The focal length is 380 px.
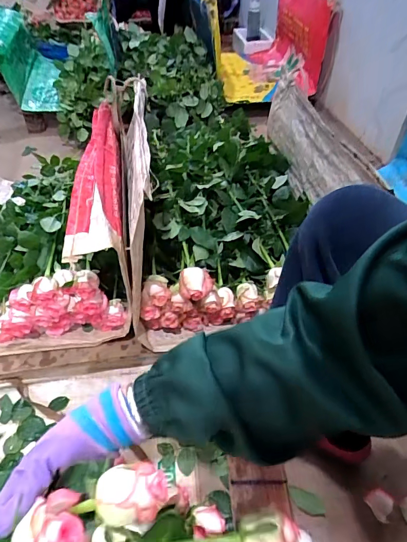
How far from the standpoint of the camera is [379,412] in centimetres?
31.7

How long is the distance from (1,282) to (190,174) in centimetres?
48.0

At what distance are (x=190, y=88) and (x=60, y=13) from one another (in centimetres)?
153.5

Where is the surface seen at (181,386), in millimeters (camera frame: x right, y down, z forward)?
(-21, 107, 357)

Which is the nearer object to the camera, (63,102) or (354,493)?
(354,493)

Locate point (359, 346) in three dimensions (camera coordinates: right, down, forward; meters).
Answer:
(0.128, 0.062, 0.315)

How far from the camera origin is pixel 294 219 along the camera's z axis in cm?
79.5

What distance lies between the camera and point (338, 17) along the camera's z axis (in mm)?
1432

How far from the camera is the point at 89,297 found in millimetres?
642

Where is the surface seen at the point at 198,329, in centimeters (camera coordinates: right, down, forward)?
(-0.9, 11.2, 72.9)

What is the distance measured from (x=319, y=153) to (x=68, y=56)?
129.6 centimetres

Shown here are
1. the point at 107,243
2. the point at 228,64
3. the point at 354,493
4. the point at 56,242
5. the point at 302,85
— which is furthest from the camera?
the point at 228,64

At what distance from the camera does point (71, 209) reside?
0.599m

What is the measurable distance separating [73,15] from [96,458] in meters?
2.701

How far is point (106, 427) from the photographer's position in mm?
382

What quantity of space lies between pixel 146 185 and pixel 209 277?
231 millimetres

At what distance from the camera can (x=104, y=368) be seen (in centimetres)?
75.2

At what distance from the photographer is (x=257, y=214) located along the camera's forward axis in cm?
84.3

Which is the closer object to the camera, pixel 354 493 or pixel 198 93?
pixel 354 493

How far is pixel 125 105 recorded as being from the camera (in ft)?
4.262

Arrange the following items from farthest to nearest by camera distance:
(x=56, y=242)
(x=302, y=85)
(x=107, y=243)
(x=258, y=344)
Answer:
1. (x=302, y=85)
2. (x=56, y=242)
3. (x=107, y=243)
4. (x=258, y=344)

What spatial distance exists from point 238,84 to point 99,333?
143.7 centimetres

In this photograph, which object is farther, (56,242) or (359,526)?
(56,242)
